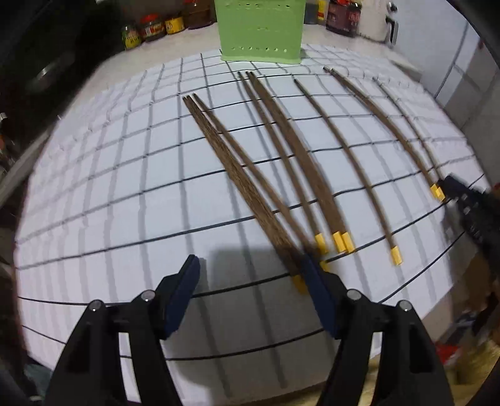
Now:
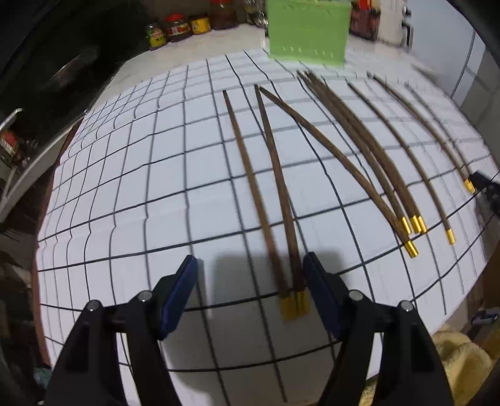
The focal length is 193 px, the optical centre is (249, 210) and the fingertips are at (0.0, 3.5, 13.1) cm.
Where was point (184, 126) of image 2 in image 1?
[149, 129]
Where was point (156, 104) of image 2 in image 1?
[127, 107]
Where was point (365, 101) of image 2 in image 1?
[308, 97]
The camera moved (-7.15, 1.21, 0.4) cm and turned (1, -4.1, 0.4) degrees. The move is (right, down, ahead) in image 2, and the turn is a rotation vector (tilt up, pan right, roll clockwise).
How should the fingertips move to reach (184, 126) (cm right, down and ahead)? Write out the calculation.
Same point in image 1: (149, 129)
Lens distortion: too large to triangulate
Depth by eye ≈ 20.0 cm
Right of the camera ≈ -7.6 cm
Down from the camera ≈ -9.9 cm
Offset = (right, down, depth) - fingertips = (-7.6, -9.9, 20.0) - (0.0, 3.5, 13.1) = (-7.6, -13.4, 6.9) cm
Would closing now pinch that exact spot? no
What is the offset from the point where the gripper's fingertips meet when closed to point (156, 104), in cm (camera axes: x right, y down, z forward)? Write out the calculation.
Same point in image 1: (127, 107)
Lens distortion: too large to triangulate
Depth by eye ≈ 23.0 cm
Right of the camera ≈ -13.9 cm
Down from the camera ≈ -15.7 cm
Offset = (right, down, depth) - fingertips = (-13.9, -15.7, 23.0) - (0.0, 3.5, 13.1) = (-13.9, -19.2, 9.9) cm
Would closing now pinch that exact spot? no
